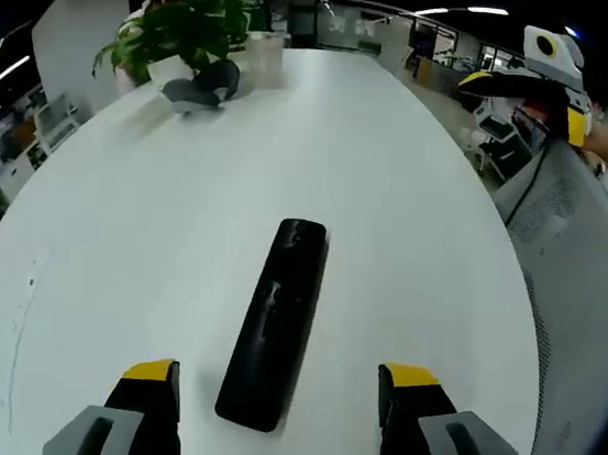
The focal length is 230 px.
Input: Quick check: the long black remote control wider than 28mm? Return a boolean.
Output: true
